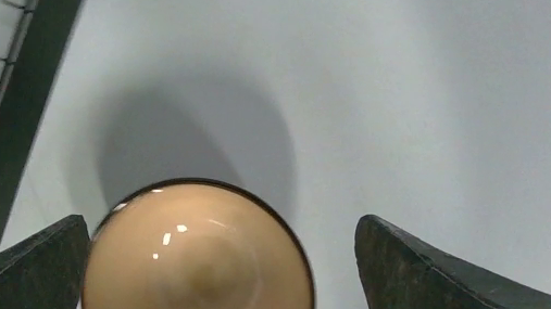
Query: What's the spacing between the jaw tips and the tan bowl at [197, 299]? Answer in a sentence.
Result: Distance from the claw tips to the tan bowl at [197, 299] is estimated at 17.2 centimeters.
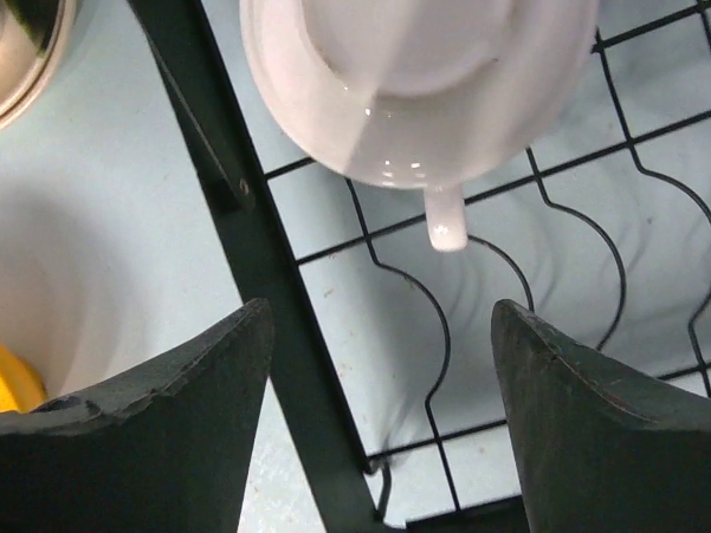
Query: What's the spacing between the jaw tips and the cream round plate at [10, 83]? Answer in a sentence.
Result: Distance from the claw tips to the cream round plate at [10, 83] is estimated at 20.2 centimeters.
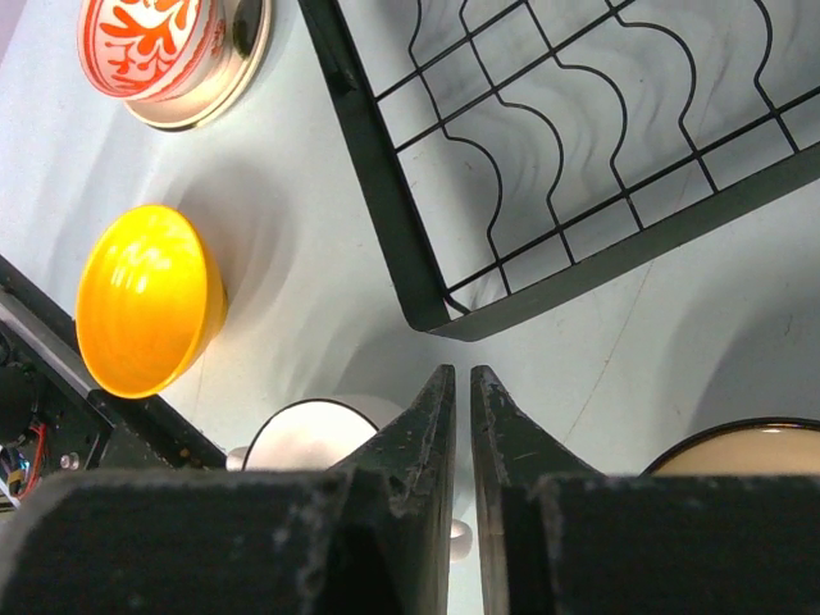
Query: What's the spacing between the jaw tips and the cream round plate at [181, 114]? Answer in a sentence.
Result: Distance from the claw tips to the cream round plate at [181, 114] is estimated at 35.9 centimeters.
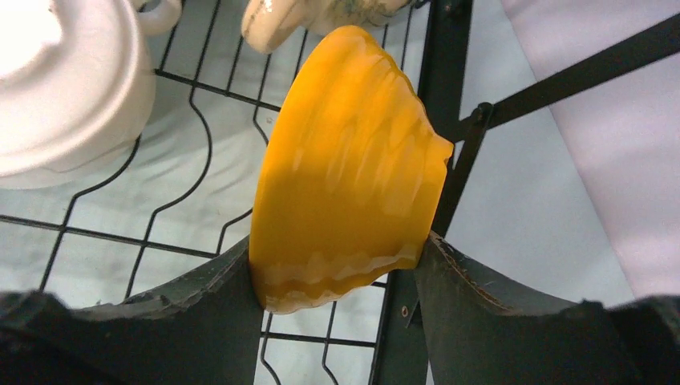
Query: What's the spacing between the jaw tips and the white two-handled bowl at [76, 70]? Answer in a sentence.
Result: Distance from the claw tips to the white two-handled bowl at [76, 70] is estimated at 11.8 centimeters.
